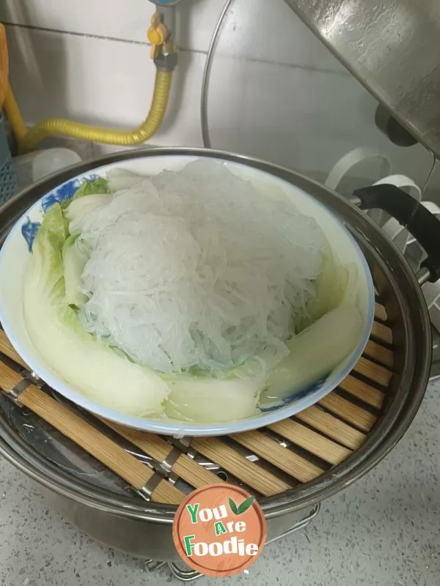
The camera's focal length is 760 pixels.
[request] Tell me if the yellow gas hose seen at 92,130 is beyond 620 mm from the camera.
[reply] yes
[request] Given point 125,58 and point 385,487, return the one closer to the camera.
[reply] point 385,487
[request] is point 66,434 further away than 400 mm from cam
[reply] yes
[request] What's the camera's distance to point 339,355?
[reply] about 495 mm
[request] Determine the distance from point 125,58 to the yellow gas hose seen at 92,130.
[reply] about 83 mm
